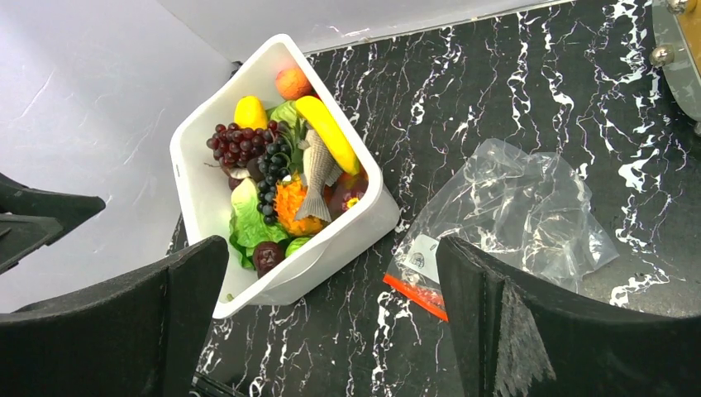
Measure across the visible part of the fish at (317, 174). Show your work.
Real size ≈ 5.4 cm
Opposite edges: (303, 174), (339, 176)
Size in pixels = √((339 − 303)² + (176 − 174)²) = 36 px
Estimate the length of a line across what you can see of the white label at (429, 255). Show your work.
Real size ≈ 5.0 cm
Opposite edges: (420, 273), (437, 241)
Size in pixels = √((437 − 420)² + (273 − 241)²) = 36 px
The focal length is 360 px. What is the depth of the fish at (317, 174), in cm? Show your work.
Distance from the camera = focal length × real size ÷ size in pixels = 360 × 5.4 ÷ 36 = 54.0 cm
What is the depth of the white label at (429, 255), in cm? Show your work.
Distance from the camera = focal length × real size ÷ size in pixels = 360 × 5.0 ÷ 36 = 50.0 cm
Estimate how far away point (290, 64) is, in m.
0.667
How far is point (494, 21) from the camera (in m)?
0.603
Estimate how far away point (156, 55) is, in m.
0.823
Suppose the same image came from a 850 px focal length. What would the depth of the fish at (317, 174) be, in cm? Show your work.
Distance from the camera = focal length × real size ÷ size in pixels = 850 × 5.4 ÷ 36 = 127.5 cm
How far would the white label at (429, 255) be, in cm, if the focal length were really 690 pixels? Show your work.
Distance from the camera = focal length × real size ÷ size in pixels = 690 × 5.0 ÷ 36 = 95.8 cm
